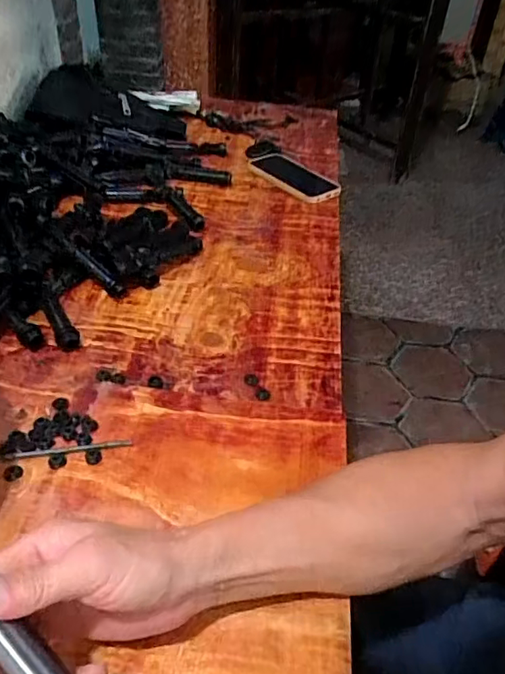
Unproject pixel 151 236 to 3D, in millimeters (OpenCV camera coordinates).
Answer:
(-137, -136, 717)

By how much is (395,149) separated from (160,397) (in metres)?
2.18

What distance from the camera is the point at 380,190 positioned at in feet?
7.74

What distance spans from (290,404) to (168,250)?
0.952 feet

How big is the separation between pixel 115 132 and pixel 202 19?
61.39 inches

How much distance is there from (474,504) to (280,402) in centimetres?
20.8

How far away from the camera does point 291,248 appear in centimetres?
74.7

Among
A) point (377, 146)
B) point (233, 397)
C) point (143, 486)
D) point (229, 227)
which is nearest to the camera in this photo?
point (143, 486)

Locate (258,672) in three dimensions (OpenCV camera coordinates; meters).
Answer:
(0.004, 0.222, 0.352)

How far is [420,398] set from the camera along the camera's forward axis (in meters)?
1.41

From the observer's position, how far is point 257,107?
115.5 cm

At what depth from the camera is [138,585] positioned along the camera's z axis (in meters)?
0.30

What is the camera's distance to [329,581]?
370mm

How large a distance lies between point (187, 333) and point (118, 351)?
7.9 centimetres

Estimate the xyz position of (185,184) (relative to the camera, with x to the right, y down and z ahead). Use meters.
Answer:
(-0.108, -0.246, 0.853)

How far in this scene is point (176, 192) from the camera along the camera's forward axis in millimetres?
821

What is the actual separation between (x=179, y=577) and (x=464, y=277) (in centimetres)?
172.1

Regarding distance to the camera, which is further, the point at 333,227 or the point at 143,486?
the point at 333,227

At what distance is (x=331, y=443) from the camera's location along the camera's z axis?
19.58 inches

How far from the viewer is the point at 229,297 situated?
660 millimetres

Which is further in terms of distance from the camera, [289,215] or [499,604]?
[289,215]

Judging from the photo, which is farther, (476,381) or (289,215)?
(476,381)

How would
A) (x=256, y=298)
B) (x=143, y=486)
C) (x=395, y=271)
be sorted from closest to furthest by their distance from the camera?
(x=143, y=486) < (x=256, y=298) < (x=395, y=271)
